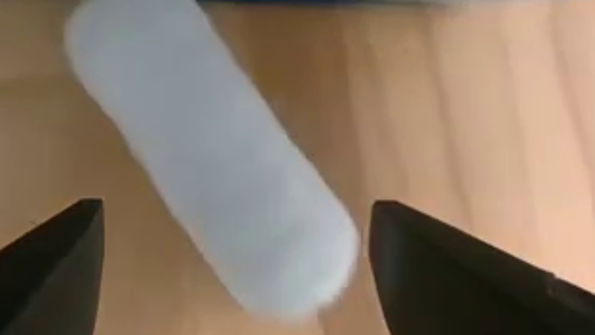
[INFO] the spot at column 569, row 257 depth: 0.182 metres.
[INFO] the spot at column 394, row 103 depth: 0.165 metres.
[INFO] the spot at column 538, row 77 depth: 0.179 metres.
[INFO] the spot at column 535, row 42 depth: 0.179 metres.
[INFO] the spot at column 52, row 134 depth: 0.137 metres.
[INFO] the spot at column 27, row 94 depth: 0.135 metres.
